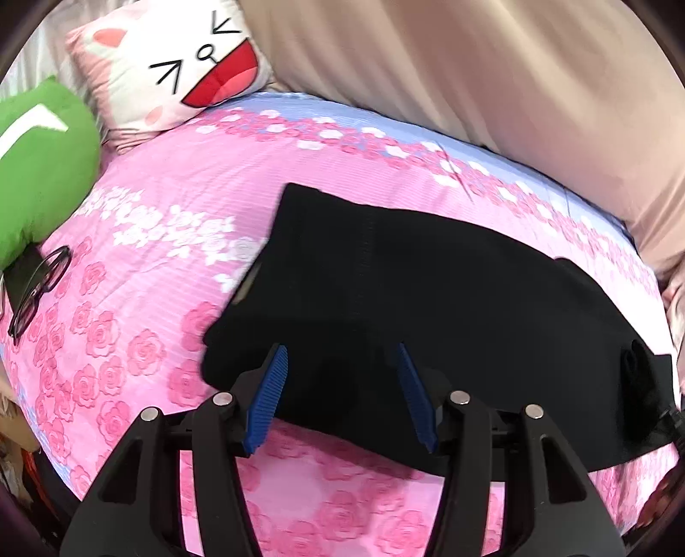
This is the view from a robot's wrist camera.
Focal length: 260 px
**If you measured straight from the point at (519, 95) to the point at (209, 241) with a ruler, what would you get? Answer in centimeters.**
48.1 centimeters.

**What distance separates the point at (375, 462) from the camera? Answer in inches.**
5.0 inches.

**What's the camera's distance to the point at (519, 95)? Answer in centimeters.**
26.7 centimeters.

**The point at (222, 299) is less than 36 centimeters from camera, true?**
Yes.

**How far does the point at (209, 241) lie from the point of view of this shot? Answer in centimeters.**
20.9 centimeters.

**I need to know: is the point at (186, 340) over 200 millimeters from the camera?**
No.

